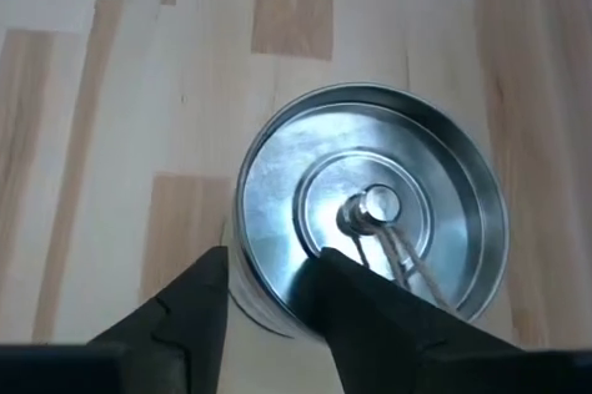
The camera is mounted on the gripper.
Q: How far is the cup at (374, 207) displaced sideways from the gripper fingers? A rough figure will do.
A: 22 millimeters right, roughly.
